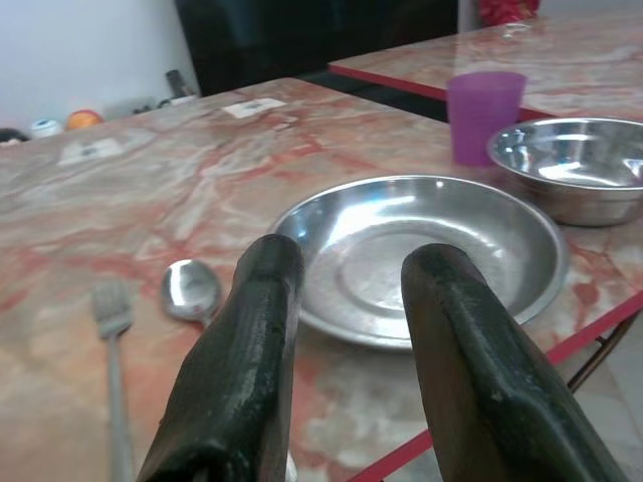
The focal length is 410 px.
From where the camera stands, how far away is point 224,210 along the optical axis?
414 mm

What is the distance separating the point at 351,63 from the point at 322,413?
2.844 ft

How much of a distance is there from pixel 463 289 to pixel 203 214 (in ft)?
1.22

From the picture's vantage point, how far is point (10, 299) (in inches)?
13.09

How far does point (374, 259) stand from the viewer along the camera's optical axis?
0.30m

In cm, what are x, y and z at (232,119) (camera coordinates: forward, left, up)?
(69.8, 15.8, 20.4)

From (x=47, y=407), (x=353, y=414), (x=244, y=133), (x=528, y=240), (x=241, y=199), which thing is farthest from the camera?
(x=244, y=133)

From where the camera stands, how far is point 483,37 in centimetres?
101.4

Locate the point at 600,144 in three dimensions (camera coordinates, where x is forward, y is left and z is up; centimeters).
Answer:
(35.5, -24.1, 8.3)

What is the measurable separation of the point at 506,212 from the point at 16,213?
53.7 centimetres

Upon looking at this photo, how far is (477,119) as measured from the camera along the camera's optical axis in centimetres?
38.7

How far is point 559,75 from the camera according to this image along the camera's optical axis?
647 mm

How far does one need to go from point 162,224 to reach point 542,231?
1.102 ft

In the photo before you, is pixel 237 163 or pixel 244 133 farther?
pixel 244 133

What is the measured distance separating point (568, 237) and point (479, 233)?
6.6cm

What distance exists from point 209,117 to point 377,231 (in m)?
0.52

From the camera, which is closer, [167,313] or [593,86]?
[167,313]

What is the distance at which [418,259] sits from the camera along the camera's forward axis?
0.315 ft

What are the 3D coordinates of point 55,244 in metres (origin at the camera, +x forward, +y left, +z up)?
(0.404, 0.268, -0.005)

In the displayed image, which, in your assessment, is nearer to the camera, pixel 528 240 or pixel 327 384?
pixel 327 384

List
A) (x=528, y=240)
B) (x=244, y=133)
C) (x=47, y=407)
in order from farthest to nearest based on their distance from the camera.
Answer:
1. (x=244, y=133)
2. (x=528, y=240)
3. (x=47, y=407)

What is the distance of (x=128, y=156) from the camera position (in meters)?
0.61

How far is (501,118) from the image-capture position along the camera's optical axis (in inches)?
15.10
